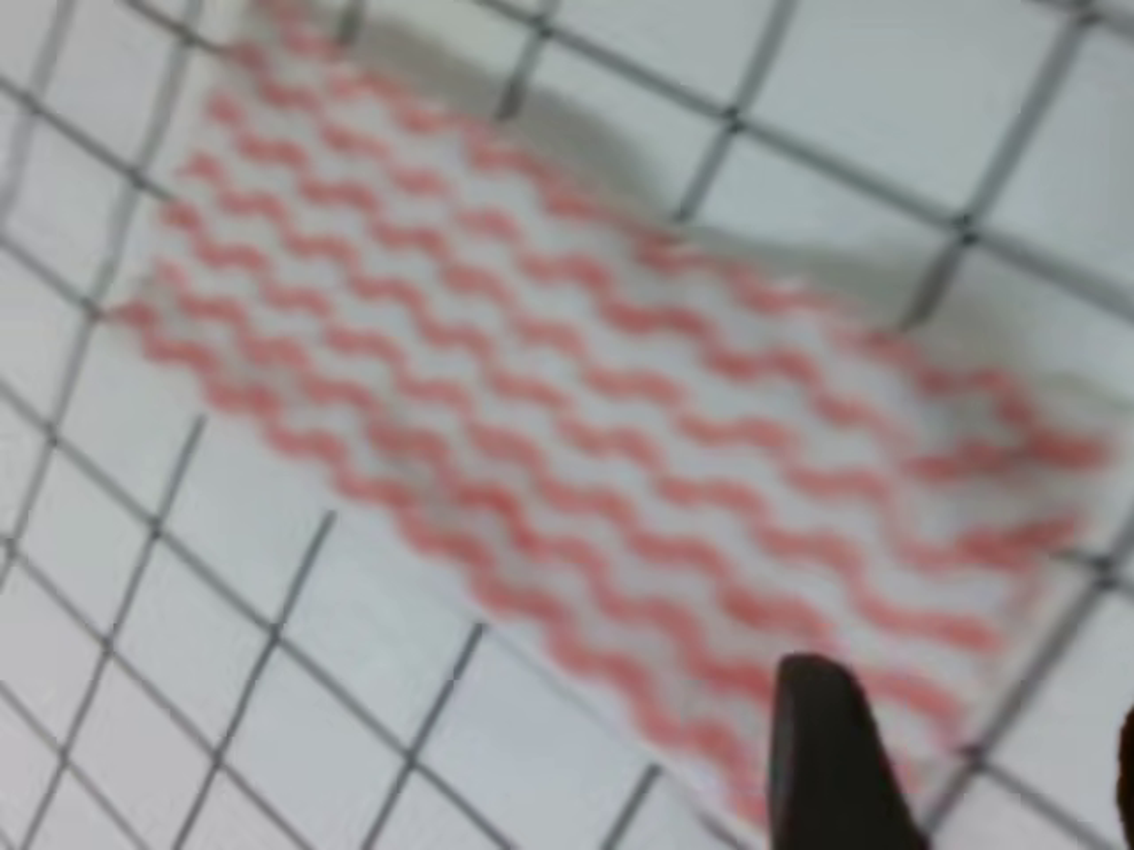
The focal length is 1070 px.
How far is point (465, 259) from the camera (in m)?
0.233
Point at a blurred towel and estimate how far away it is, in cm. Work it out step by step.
Location: (567, 392)
Opposite edges: (487, 612), (677, 243)
Apparent span = √((677 - 487)² + (612 - 243)²) = 415 px
Real span ≈ 8.8 cm
Distance from the camera = focal length · real span / apparent span = 1070 · 8.8 / 415 = 22.7 cm
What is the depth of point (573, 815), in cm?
23.0
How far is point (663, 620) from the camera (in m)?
0.216
